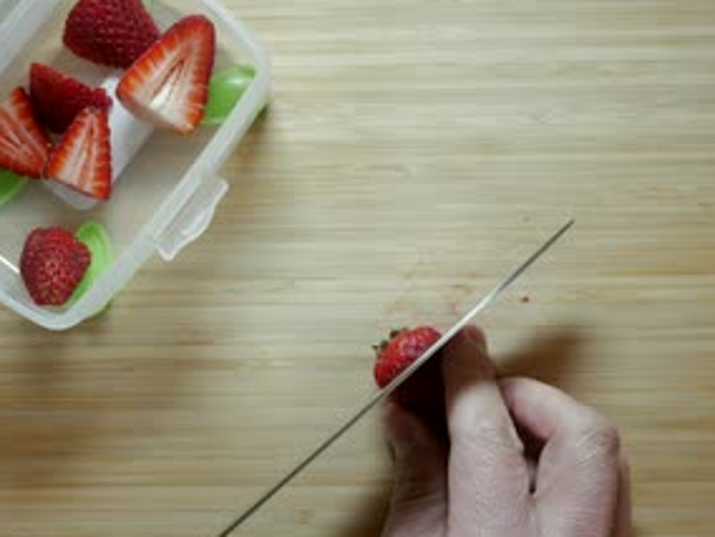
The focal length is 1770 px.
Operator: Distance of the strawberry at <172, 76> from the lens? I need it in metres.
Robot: 0.503 metres
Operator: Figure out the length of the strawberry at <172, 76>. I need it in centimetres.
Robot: 3.4 centimetres
